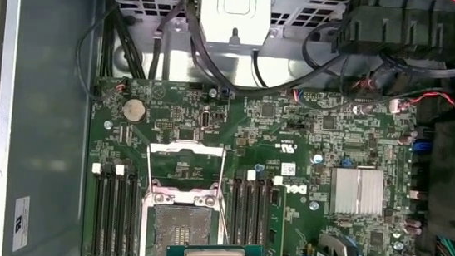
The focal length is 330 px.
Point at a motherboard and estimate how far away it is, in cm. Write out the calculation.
Pixel: (195, 164)
Edge pixels: (86, 198), (408, 214)
Size in the image = sqrt((408 - 86)^2 + (214 - 198)^2) = 322 px
Actual size ≈ 30.0 cm
Distance = focal length * actual size / size in the image = 330 * 30.0 / 322 = 30.7 cm
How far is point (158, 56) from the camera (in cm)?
32.0
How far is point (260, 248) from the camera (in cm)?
15.8
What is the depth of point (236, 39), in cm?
22.5
